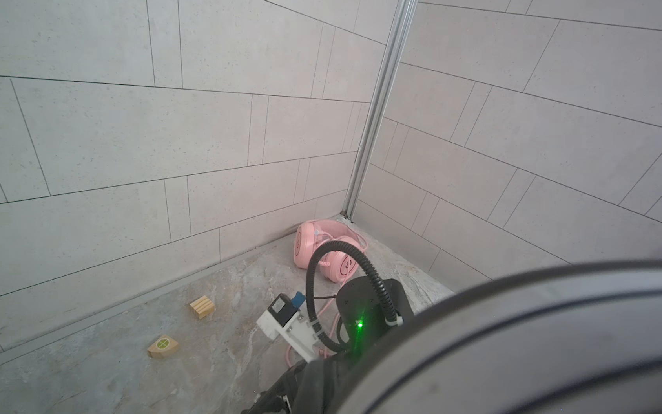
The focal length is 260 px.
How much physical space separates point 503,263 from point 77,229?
0.853m

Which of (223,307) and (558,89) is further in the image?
(558,89)

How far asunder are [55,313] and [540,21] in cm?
97.5

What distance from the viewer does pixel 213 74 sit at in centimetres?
42.4

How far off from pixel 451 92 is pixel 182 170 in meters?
0.618

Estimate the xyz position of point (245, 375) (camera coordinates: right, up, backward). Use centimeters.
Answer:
(-13.2, -24.2, -38.8)

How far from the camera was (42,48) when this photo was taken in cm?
28.2

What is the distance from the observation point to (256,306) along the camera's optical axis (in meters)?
0.496

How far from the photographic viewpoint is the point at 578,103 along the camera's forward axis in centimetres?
52.8

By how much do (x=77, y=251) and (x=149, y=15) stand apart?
0.326 meters

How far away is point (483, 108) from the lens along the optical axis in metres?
0.625

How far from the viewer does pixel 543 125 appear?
22.24 inches

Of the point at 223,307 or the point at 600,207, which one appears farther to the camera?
the point at 600,207

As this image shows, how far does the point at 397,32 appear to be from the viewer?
690mm

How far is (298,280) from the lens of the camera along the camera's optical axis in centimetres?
58.0

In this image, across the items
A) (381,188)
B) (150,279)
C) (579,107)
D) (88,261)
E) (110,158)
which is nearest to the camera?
(110,158)

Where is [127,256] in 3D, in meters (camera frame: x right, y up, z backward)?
(-0.350, -0.079, -0.437)

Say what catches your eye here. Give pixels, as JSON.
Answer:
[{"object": "headband", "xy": [320, 226]}]
